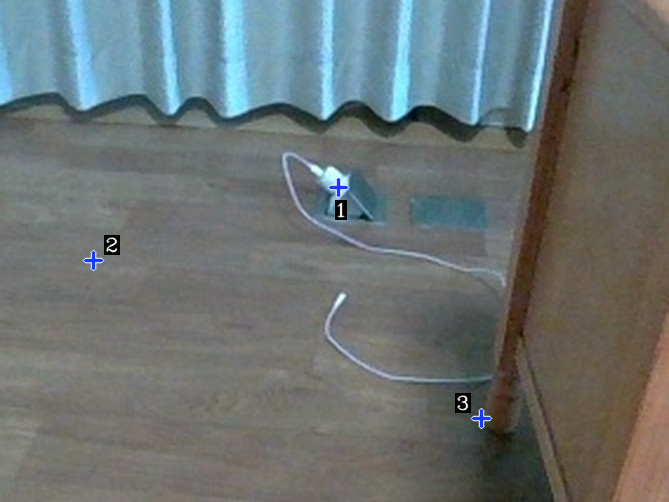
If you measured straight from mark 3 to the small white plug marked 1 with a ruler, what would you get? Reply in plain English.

0.61 m

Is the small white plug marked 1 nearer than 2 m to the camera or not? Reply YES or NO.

YES.

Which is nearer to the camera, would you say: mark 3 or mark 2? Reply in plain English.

It's mark 3.

